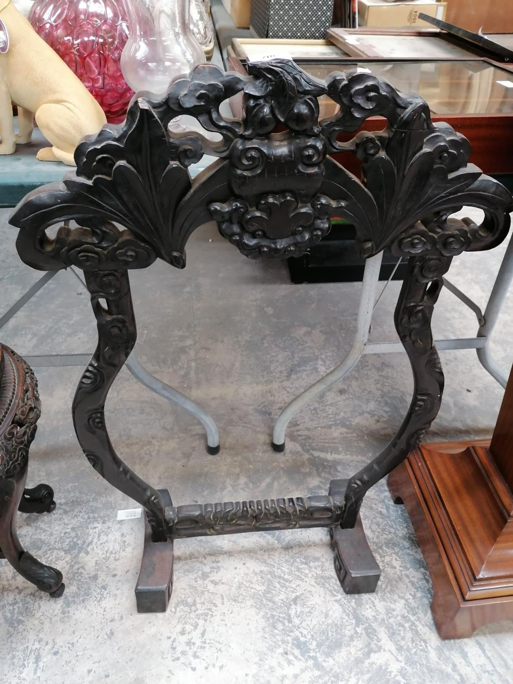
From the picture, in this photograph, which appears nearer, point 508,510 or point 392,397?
point 508,510

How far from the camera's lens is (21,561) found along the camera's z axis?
1.05m

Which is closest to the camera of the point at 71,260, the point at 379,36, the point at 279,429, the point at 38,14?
the point at 71,260

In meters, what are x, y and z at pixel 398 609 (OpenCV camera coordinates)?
(0.30, 0.57, 1.12)

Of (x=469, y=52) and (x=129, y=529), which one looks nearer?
(x=129, y=529)

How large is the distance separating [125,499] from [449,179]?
3.45 feet

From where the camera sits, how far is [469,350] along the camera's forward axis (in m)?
1.84

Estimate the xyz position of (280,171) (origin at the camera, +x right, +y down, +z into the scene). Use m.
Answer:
(0.03, -0.21, 0.65)

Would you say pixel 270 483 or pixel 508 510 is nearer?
pixel 508 510

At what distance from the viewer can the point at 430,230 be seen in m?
0.77

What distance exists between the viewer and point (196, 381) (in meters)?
1.70

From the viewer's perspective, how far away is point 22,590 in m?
1.14

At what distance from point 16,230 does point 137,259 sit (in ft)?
6.45

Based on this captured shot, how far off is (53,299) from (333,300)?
111 cm

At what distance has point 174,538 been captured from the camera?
1.16m

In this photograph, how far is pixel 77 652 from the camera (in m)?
1.04

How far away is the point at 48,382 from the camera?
5.45 ft

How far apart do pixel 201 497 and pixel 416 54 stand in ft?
4.47

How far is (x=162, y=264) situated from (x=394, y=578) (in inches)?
63.0

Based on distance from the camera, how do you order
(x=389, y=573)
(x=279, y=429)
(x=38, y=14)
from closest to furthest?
(x=38, y=14), (x=389, y=573), (x=279, y=429)

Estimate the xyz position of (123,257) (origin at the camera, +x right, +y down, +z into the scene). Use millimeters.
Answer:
(-186, -119, 741)

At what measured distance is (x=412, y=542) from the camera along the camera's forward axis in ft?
4.09

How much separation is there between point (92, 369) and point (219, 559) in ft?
1.95
